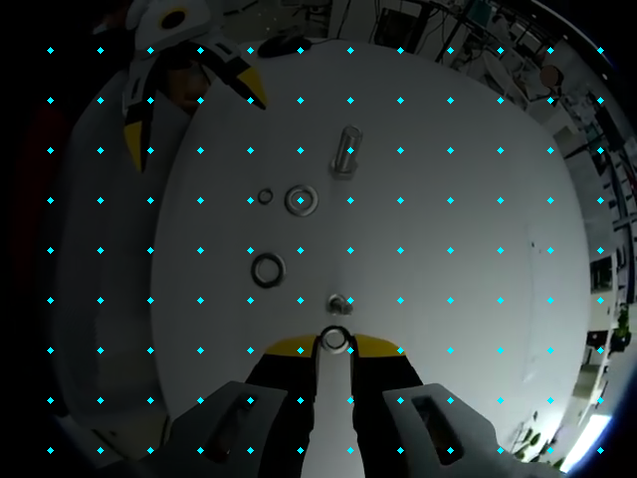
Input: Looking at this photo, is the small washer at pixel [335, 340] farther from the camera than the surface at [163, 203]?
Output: No.
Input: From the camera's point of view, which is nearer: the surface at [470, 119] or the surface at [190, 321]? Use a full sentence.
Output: Depth-wise, of the surface at [470, 119] and the surface at [190, 321], the nearer is the surface at [190, 321].
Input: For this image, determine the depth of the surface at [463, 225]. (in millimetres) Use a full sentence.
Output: The camera sees the surface at [463, 225] at a depth of 237 millimeters.
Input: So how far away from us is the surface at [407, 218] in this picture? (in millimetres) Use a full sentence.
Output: From the viewpoint of this photo, the surface at [407, 218] is 231 millimeters away.
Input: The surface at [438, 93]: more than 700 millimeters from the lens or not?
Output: No.
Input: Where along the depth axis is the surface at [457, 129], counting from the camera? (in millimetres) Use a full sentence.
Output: The range from the camera to the surface at [457, 129] is 280 millimeters.
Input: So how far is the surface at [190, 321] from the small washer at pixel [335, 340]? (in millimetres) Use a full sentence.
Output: As the crow flies, the surface at [190, 321] to the small washer at pixel [335, 340] is 170 millimeters.
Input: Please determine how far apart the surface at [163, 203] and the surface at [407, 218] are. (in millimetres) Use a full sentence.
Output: The estimated distance from the surface at [407, 218] to the surface at [163, 203] is 308 millimeters.
